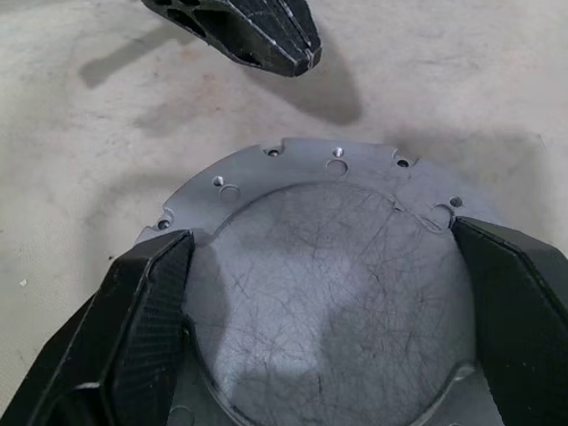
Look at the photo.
please estimate depth for pixel (466, 306)
Round it.
4 inches

is pixel (218, 149) nearer to camera compared to the lid at (320, 305)
no

Pixel (180, 339) and the lid at (320, 305): distance? Round it.
1 inch

depth of pixel (180, 339)
Round it.
4 inches

Say which is nearer to the lens: pixel (437, 356) or pixel (90, 247).
pixel (437, 356)

What's the distance from my viewpoint to pixel (262, 216)? Round it.
4 inches

Roughly how far is pixel (218, 149) from pixel (262, 216) in the actual scene? Round it.
2 inches

